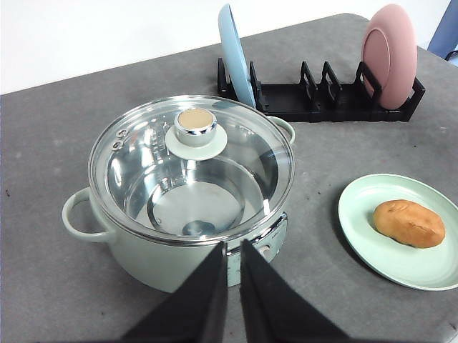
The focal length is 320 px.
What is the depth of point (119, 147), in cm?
40.6
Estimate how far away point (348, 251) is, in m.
0.481
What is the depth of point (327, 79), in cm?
73.2
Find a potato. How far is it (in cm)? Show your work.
Pixel: (408, 222)
Edge pixels: (400, 243), (418, 204)
Apparent size = √((418 − 400)² + (243 − 204)²) = 43 px
Real size ≈ 6.3 cm
Depth = focal length × real size ÷ apparent size = 320 × 6.3 ÷ 43 = 46.9 cm
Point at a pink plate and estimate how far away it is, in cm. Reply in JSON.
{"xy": [389, 57], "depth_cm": 60.0}
